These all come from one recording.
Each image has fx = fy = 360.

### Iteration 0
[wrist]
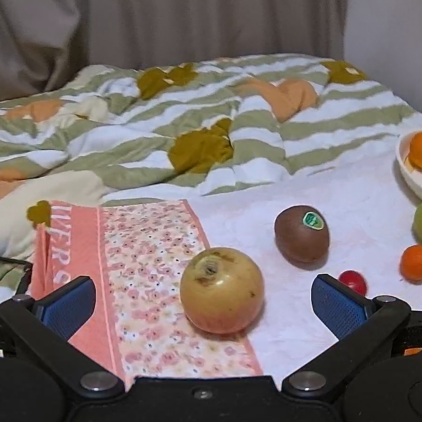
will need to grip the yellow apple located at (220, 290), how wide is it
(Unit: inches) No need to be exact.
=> Roughly 3 inches.

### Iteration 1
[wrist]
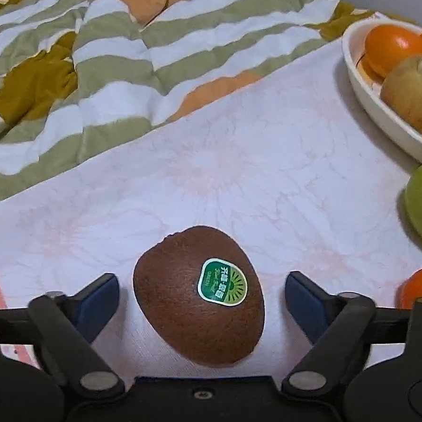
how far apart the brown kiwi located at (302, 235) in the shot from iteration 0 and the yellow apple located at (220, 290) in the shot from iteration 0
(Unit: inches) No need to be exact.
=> 4 inches
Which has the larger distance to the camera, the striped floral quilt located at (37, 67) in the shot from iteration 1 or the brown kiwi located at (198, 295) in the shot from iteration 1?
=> The striped floral quilt is further away.
